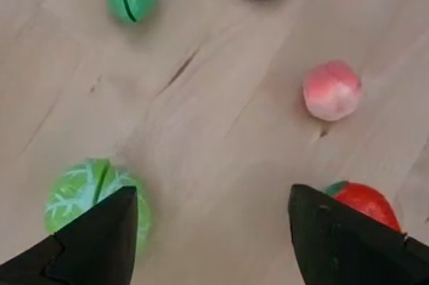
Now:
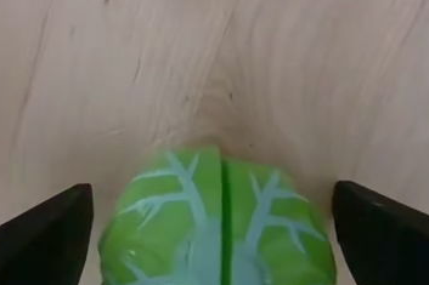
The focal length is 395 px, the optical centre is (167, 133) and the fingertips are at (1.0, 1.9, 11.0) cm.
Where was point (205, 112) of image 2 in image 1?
[123, 153]
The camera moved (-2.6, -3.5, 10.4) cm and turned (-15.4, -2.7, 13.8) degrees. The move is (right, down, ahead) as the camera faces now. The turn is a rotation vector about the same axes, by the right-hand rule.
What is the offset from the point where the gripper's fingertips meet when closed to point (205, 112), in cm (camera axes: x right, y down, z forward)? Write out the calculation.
In image 1: (123, 153)
Lens distortion: small
With the camera's turn undone = (123, 153) rotated by (15.4, 2.7, -13.8) degrees = (134, 55)
Disparity in x = 134 - 205 = -71 px
Pixels from centre = 134 - 167 = -33 px
Depth = (focal length · move right - pixels from centre · move ahead) / disparity = (395 · (-2.6) - (-33) · 10.4) / (-71) = (-1027 - (-343.2)) / (-71) = -683.8 / (-71) = 9.6 cm
Right of the camera = (x - centre x) · depth / focal length = (205 - 167) · 9.6 / 395 = 0.9 cm
Down from the camera = (y - centre y) · depth / focal length = (112 - 133) · 9.6 / 395 = -0.5 cm
Offset = (right, down, depth) - fingertips = (0.9, -0.5, 9.6) - (1.0, 1.9, 11.0) = (-0.1, -2.4, -1.4) cm
Between the fingers? no
